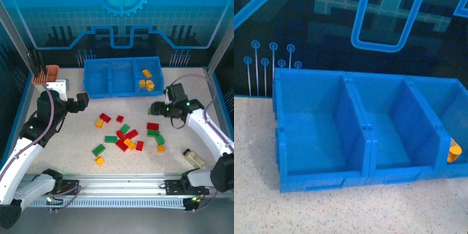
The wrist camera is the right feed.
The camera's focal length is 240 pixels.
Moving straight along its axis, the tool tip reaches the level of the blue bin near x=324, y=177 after 10.6 inches.
